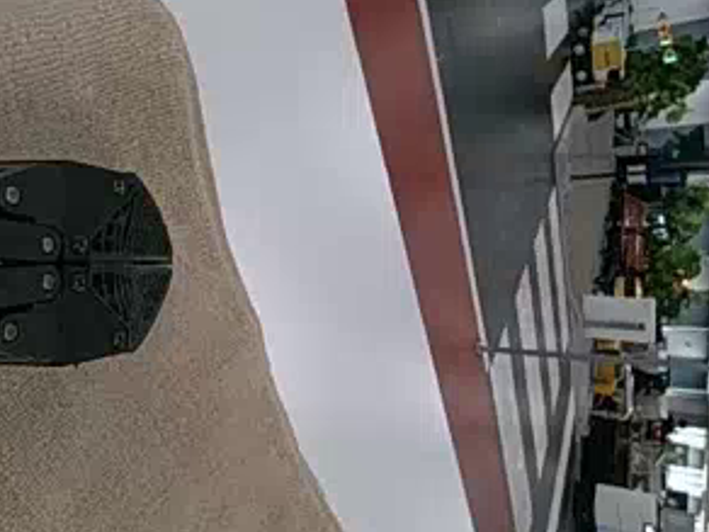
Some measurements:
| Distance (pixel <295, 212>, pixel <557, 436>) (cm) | 677 |
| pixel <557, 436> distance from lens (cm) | 631 |
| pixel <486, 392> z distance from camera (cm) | 378 |
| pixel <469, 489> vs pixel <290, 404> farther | pixel <469, 489> |
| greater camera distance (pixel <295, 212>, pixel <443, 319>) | pixel <443, 319> |
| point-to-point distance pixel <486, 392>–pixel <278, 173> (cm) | 371 |
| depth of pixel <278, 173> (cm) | 34 |
